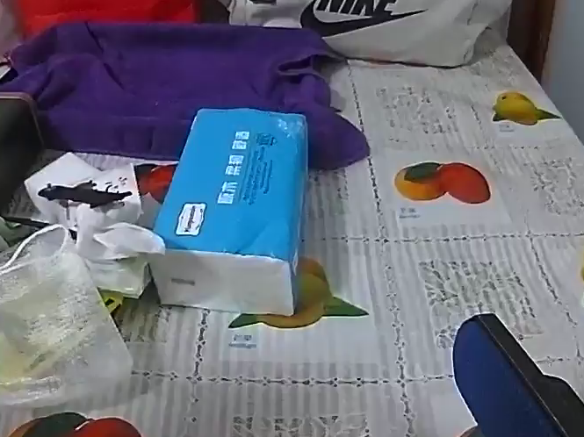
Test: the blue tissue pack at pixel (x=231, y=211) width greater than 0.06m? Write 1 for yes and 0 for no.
1

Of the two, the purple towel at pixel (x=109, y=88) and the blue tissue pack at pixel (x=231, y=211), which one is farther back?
The purple towel is the farther one.

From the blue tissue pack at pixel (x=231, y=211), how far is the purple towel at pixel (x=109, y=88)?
I'd say 29.3cm.

